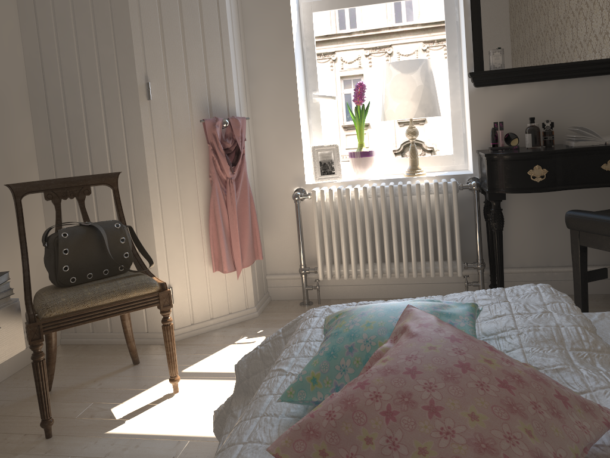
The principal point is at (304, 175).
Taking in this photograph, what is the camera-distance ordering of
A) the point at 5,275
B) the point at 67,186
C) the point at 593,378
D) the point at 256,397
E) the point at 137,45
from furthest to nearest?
1. the point at 137,45
2. the point at 67,186
3. the point at 5,275
4. the point at 256,397
5. the point at 593,378

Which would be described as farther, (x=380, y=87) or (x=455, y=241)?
(x=380, y=87)

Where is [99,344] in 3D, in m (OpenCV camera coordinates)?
(-1.07, 0.87, 2.72)

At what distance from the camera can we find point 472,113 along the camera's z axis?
9.44 feet

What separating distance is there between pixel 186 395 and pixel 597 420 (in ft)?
5.61

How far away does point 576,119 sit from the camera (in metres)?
2.78

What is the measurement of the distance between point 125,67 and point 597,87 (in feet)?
7.90

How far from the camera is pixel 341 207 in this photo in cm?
291

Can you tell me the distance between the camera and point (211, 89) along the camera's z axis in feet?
9.08

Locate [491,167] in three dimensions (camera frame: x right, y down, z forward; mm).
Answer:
(906, -40, 2559)

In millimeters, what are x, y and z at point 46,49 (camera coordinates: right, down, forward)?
(-1294, -632, 2634)

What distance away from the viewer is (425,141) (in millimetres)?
3192

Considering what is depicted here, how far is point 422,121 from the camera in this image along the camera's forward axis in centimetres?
318

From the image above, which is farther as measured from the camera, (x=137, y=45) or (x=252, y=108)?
(x=252, y=108)

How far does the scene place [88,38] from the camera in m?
2.58

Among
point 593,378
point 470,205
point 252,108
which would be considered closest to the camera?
point 593,378

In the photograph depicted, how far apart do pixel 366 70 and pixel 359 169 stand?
0.62 m

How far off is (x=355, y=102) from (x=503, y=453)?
8.55 ft

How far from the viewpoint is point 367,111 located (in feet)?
10.1

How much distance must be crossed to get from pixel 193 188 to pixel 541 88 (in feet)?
6.27

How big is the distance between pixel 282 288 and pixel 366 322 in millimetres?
2224

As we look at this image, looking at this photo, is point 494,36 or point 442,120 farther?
point 442,120

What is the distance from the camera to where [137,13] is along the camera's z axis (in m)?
2.55
